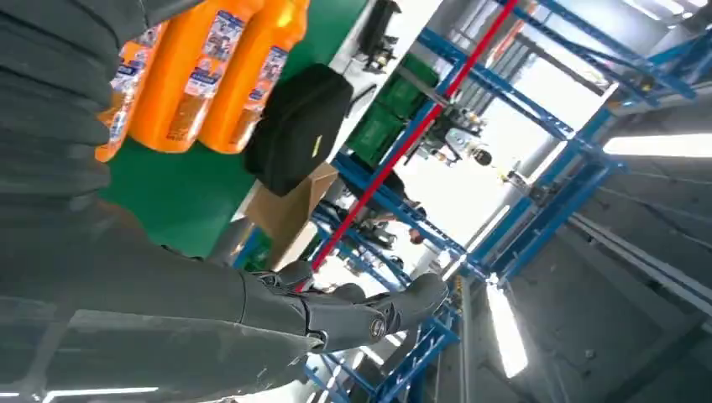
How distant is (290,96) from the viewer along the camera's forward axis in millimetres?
671

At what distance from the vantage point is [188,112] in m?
0.425

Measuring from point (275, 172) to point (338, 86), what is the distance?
0.721ft

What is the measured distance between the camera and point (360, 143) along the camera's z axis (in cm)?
251.8

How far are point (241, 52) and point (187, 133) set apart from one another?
137 mm

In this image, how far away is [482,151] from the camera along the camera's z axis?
3805 mm

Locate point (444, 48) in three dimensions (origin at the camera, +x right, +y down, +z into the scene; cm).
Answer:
(58.1, -101.6, 235.8)

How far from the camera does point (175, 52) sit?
0.382 meters

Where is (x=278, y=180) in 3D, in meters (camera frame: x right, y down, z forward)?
(-0.167, -0.051, 0.785)

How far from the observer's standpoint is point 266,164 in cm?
74.6

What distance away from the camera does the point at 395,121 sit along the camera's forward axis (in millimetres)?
2463

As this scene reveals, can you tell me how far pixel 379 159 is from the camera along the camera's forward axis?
261.0cm

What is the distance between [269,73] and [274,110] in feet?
0.476

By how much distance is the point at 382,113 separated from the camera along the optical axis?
2429mm

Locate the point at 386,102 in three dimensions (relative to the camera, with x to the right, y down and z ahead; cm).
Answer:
(20.7, -68.1, 242.5)
